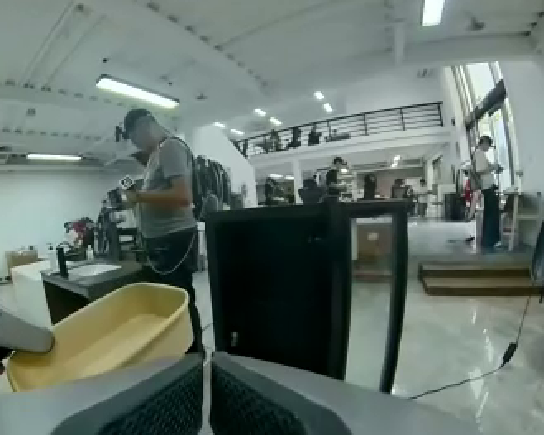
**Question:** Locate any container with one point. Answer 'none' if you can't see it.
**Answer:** (98, 331)

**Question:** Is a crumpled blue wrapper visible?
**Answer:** no

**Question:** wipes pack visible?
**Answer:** no

